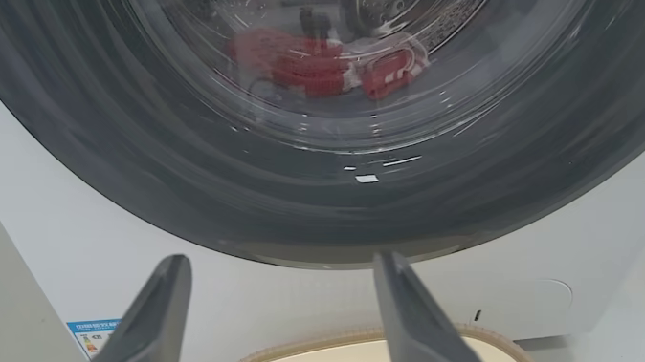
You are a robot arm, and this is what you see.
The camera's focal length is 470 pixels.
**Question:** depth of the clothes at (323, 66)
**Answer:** 34.3 centimeters

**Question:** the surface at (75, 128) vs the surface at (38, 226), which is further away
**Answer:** the surface at (38, 226)

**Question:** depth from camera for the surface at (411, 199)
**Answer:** 30.7 centimeters

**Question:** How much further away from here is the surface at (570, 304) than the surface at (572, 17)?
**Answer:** 15.7 centimeters

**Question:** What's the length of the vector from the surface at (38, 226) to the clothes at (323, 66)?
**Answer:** 23.5 centimeters

